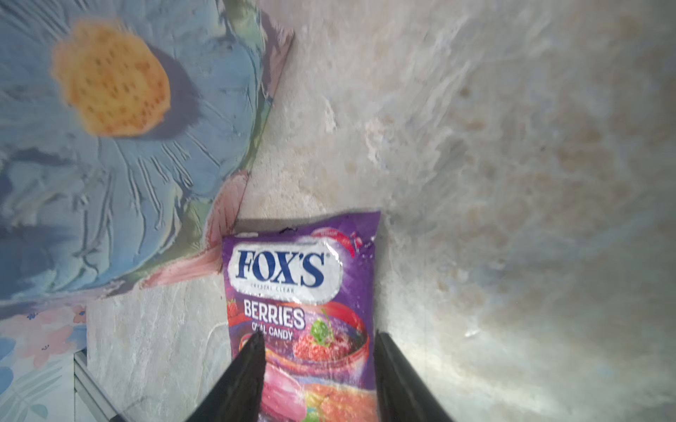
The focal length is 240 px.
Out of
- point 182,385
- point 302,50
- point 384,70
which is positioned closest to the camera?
point 384,70

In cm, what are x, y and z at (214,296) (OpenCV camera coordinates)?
(-10.4, 8.0, 23.5)

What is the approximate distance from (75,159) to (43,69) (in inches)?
1.06

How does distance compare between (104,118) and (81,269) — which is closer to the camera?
(104,118)

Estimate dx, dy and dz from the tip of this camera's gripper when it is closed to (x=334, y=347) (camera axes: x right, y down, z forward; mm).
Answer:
(10, 25, 45)

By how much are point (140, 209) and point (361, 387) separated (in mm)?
147

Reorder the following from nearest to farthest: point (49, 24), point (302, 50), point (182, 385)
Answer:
point (49, 24) → point (302, 50) → point (182, 385)

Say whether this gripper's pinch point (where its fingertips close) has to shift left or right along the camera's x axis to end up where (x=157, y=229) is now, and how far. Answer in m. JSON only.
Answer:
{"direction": "left", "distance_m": 0.085}

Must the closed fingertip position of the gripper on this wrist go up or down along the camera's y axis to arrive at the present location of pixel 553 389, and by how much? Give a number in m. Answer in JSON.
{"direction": "down", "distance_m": 0.025}

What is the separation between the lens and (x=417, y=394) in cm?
6.3

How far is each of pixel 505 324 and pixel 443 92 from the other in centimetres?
11.6

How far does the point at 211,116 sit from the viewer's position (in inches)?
5.00

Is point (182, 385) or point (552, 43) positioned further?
point (182, 385)

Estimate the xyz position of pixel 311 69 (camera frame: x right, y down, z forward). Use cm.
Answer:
(-0.6, -9.6, 17.0)

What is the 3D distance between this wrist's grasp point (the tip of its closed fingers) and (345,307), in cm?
4.8

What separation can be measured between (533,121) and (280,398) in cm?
20.3

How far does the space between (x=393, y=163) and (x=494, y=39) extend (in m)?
0.071

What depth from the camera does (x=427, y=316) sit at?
13.5cm

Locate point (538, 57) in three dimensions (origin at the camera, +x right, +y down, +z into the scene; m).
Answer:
(0.099, -0.065, 0.107)

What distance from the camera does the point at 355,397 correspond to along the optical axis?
13.6 centimetres

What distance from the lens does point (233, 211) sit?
197mm

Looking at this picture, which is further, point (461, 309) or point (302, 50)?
point (302, 50)

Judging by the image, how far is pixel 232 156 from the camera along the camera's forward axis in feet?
0.524

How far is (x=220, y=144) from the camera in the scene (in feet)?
0.466

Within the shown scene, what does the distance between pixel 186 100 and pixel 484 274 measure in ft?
0.546

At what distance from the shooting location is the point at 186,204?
0.446 ft

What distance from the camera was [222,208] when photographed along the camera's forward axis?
0.175 m
